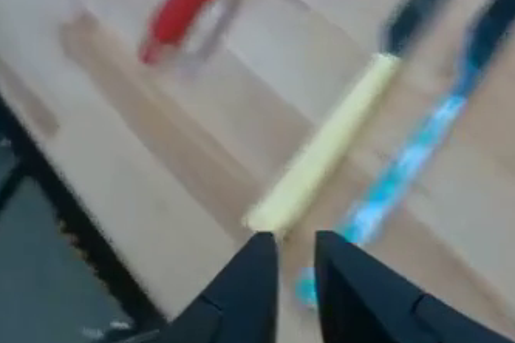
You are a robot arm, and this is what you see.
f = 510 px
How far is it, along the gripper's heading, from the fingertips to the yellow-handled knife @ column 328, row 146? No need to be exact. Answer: 15 cm or so.
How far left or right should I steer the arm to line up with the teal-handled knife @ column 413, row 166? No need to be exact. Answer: My estimate is 6 cm to the right.
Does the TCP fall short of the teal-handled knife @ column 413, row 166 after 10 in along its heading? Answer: nope
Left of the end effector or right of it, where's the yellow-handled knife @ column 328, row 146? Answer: Right, I think.
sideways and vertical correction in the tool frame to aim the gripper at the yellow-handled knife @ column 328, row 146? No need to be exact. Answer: It's 3 cm to the right and 2 cm down.
